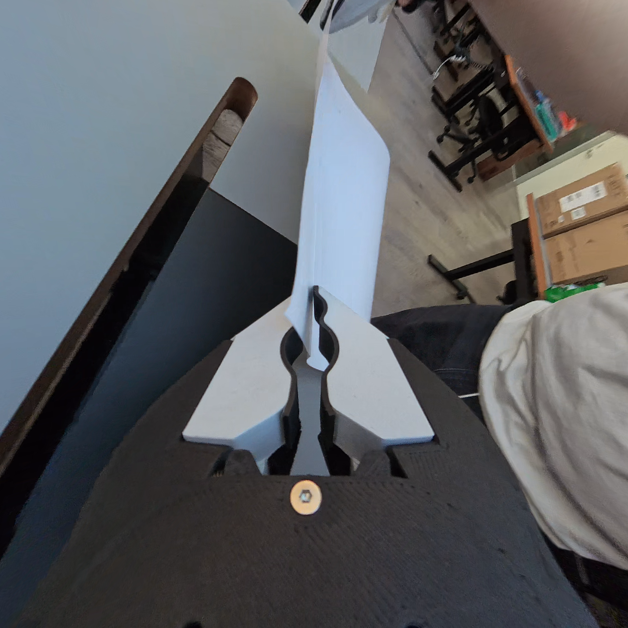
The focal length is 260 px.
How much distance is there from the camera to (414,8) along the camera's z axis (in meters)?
0.244

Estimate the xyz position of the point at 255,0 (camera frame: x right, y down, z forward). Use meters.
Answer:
(-0.056, -0.297, 0.249)

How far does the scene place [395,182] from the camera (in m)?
2.084

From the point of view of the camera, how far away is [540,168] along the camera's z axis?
13.761 ft

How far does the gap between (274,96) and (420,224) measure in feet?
7.191

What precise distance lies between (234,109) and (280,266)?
0.463 ft

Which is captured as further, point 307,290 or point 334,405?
point 307,290

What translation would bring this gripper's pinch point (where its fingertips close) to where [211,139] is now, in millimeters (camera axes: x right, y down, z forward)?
(-74, -113, 39)

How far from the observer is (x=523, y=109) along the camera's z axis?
2.118m

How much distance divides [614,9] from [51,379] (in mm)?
456

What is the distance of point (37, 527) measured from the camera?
102 mm

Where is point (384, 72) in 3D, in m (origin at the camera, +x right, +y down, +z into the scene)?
(0.657, -2.237, 2.443)

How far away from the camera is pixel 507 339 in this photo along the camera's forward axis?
41.8 centimetres

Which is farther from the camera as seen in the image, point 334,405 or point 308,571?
point 334,405

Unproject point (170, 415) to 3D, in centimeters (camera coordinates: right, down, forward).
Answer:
(-3.8, 2.7, 7.0)

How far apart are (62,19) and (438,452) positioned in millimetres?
272

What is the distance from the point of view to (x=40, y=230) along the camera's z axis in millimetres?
122

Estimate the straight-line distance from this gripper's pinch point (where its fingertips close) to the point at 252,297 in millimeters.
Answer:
48

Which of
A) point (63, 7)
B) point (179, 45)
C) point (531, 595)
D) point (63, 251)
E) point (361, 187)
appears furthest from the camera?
point (361, 187)

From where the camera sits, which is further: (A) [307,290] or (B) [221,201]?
(B) [221,201]

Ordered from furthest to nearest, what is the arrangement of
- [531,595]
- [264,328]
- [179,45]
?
[179,45]
[264,328]
[531,595]

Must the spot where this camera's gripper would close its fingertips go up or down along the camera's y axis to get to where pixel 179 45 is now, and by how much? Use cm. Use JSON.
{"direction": "up", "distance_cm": 17.7}

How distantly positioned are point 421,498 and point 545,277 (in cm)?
162.6

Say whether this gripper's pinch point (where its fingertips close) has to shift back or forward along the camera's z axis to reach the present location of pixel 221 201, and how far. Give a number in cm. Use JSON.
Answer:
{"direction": "forward", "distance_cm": 2.7}

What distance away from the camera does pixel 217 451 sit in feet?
0.203

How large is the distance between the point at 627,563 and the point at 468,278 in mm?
2546

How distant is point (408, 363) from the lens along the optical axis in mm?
86
